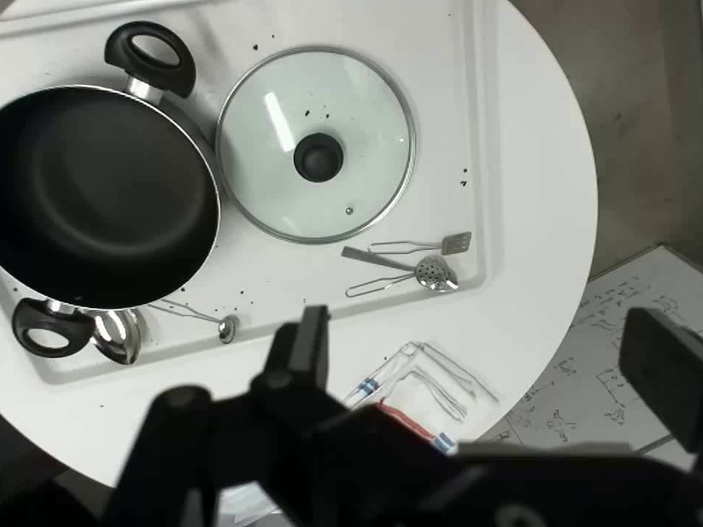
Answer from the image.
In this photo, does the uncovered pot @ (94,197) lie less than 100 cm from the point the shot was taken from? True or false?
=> True
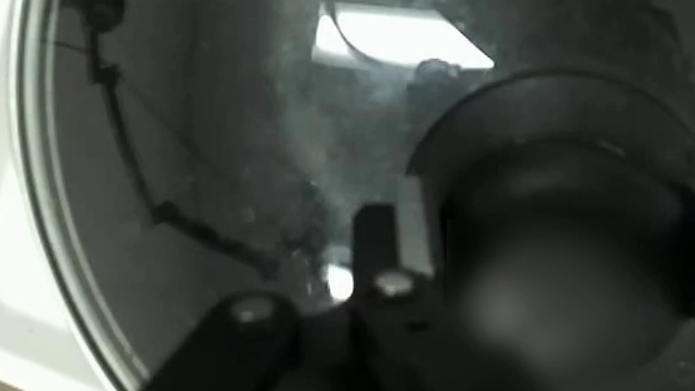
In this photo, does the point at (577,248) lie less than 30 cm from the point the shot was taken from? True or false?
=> True
